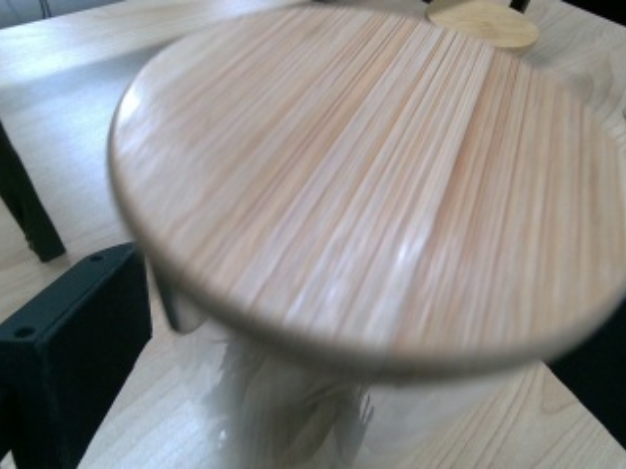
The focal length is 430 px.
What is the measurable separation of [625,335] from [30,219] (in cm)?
27.5

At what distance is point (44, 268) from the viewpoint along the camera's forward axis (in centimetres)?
27.2

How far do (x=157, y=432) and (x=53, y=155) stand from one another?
9.82 inches

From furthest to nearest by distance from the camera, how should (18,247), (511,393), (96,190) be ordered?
(96,190) → (18,247) → (511,393)

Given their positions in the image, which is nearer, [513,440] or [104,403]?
[104,403]

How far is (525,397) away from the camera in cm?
24.9

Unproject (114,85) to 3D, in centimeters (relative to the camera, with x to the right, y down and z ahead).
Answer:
(-19.6, -14.8, 41.1)

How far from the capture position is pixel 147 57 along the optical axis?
1.473ft

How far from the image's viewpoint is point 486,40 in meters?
0.307

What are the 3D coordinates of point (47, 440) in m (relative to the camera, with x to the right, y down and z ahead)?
(-0.040, 0.031, 0.062)

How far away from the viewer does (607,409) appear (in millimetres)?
79

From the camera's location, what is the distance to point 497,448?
22.9 cm

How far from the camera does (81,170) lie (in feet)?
1.091

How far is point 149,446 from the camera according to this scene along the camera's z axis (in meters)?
0.211

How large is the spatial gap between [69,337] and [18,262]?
0.261 m

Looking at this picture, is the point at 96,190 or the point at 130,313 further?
the point at 96,190

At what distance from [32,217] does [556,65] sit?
57.2 cm

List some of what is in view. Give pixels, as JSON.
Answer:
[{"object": "glass jar", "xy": [292, 411]}]
